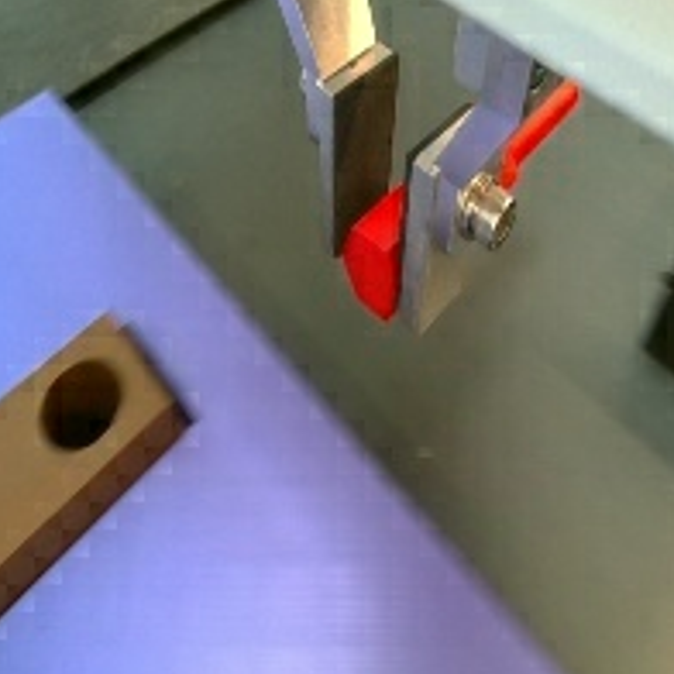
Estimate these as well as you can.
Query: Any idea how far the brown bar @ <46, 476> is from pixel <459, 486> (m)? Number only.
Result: 0.120
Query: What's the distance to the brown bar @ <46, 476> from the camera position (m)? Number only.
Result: 0.115
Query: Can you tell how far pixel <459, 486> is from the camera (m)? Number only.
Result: 0.176
